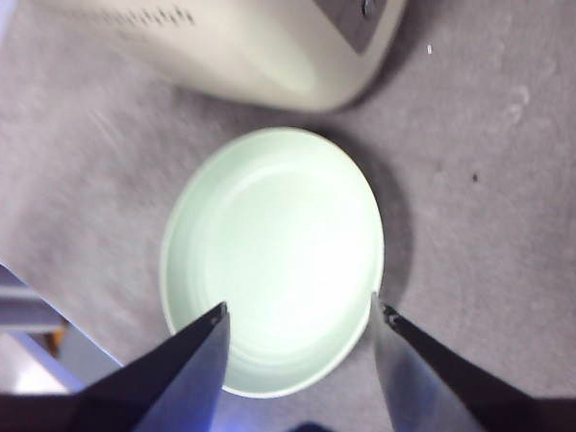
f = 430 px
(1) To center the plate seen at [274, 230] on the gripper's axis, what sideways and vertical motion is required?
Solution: Left: 22 mm, then down: 54 mm.
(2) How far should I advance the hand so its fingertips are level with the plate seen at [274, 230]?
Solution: 210 mm.
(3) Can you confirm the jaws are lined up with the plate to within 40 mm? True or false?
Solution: False.
